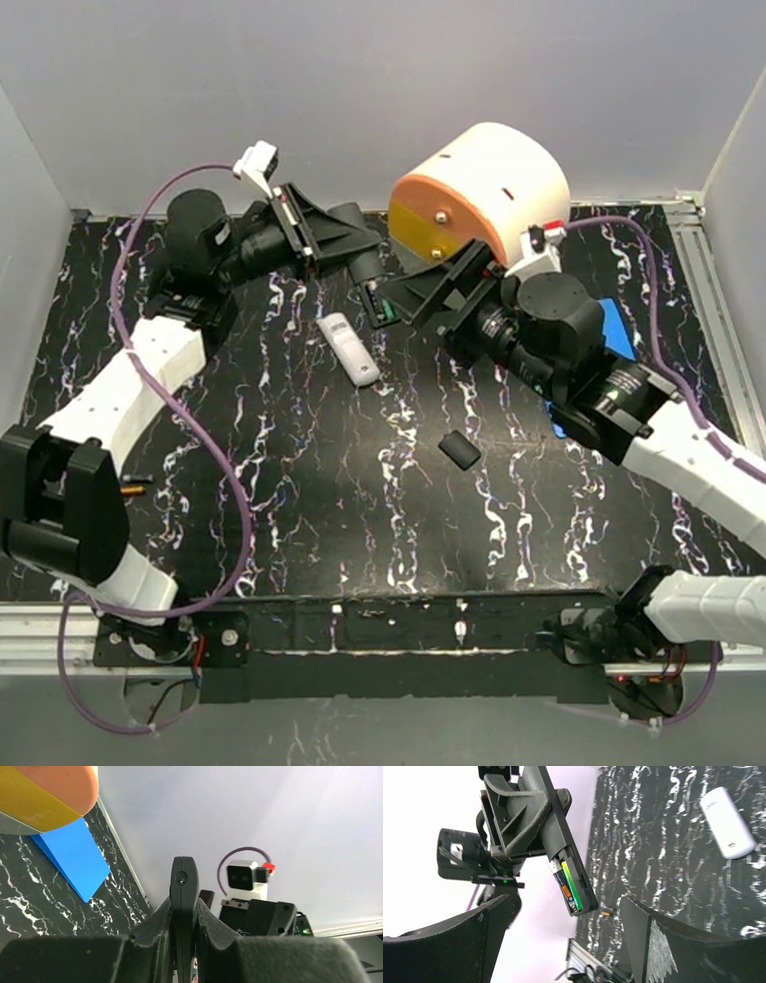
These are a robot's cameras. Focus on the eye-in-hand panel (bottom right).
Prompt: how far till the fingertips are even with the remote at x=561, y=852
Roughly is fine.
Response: Roughly 4 cm.

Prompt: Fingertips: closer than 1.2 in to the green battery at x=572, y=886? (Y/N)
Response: Y

